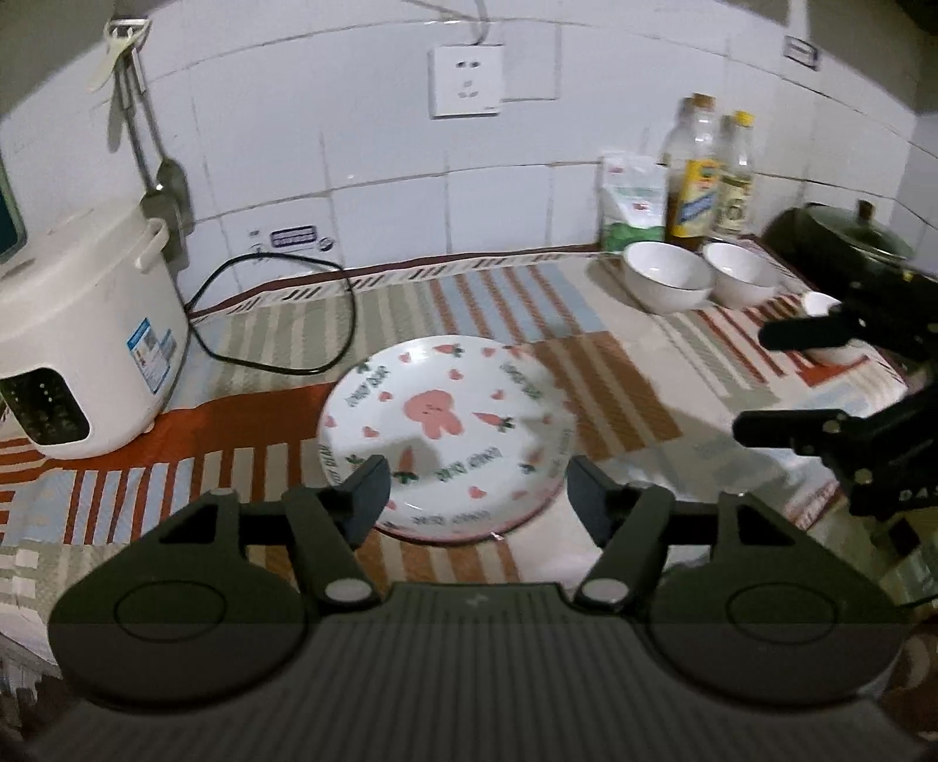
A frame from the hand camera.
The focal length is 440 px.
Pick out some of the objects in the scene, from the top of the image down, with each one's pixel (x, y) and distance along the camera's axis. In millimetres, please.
white wall socket: [466, 80], 451 mm
white green plastic pouch: [634, 188], 591 mm
yellow cap glass bottle: [734, 193], 583 mm
white bowl: [665, 278], 543 mm
white bowl: [744, 279], 548 mm
white bowl: [812, 303], 463 mm
white plate: [475, 435], 354 mm

